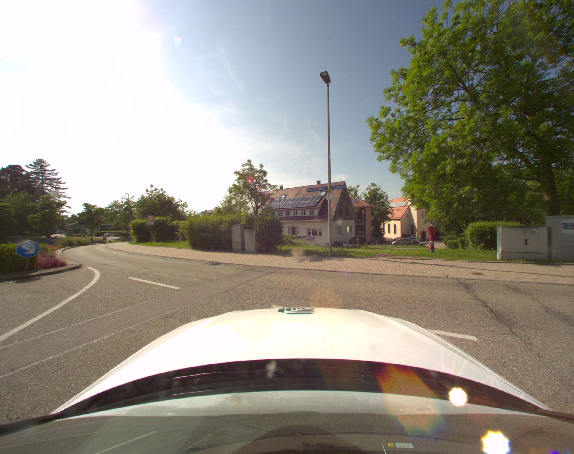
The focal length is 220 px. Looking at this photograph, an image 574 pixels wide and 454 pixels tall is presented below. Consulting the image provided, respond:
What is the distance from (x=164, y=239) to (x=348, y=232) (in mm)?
28577

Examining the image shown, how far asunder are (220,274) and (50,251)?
983cm

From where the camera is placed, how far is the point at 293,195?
41737mm

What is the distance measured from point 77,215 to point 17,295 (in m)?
63.8

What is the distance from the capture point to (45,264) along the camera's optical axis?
9.46 meters

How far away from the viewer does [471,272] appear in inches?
234

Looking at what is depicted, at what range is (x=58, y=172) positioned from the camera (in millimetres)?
71641

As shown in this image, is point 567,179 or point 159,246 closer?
point 567,179

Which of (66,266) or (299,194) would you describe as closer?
(66,266)

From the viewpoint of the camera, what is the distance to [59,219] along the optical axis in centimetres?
4166

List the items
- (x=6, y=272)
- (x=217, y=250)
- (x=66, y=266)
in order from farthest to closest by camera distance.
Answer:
(x=217, y=250)
(x=66, y=266)
(x=6, y=272)

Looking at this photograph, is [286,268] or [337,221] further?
[337,221]

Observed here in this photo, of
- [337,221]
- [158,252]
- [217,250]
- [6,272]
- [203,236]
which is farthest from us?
[337,221]

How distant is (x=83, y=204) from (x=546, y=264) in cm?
7498

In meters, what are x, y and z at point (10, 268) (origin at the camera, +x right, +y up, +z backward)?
(-10.27, -1.51, -8.61)

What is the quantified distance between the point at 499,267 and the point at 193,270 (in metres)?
9.58

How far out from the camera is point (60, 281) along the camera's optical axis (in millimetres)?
7221

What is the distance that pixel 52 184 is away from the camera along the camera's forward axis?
69437 mm

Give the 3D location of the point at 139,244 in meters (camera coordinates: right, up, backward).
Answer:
(-16.40, -1.87, -25.34)

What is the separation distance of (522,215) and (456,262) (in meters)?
19.9

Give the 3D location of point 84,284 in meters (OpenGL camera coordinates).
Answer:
(-5.74, -1.62, -6.52)

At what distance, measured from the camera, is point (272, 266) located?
27.5ft

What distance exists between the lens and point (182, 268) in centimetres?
886
